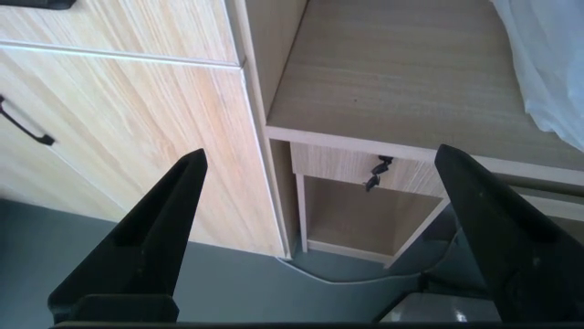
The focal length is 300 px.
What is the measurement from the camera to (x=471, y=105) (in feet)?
1.38

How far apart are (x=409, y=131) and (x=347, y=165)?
11.4cm

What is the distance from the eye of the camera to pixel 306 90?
1.465 ft

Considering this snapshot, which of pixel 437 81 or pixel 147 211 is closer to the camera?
pixel 147 211

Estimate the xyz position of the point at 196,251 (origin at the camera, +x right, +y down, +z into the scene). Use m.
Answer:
(-0.337, 0.299, 1.069)

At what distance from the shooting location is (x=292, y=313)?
947mm

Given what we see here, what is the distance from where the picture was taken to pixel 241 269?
1.03m

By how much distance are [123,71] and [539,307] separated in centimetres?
40.9

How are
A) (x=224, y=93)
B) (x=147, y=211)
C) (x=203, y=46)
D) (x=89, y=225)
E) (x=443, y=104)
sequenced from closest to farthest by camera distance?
(x=147, y=211) → (x=203, y=46) → (x=224, y=93) → (x=443, y=104) → (x=89, y=225)

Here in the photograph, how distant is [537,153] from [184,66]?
1.478 feet

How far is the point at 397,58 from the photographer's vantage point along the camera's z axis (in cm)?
47.7

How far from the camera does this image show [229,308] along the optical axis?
0.96 m

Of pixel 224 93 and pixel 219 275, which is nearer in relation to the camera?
pixel 224 93

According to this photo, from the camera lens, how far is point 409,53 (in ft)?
1.59

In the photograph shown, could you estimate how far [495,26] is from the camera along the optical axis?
0.51 meters

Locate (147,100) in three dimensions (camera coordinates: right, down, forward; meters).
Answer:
(-0.188, -0.092, 0.389)

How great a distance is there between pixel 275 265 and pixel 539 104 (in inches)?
33.80

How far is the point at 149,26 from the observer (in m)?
0.29

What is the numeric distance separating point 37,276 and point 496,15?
151.6 cm

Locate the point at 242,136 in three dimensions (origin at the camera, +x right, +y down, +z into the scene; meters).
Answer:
(-0.068, -0.047, 0.422)

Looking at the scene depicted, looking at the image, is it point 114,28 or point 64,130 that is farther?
point 64,130

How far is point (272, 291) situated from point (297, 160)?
0.65m

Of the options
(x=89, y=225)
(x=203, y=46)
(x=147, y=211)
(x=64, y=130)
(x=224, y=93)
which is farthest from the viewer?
(x=89, y=225)
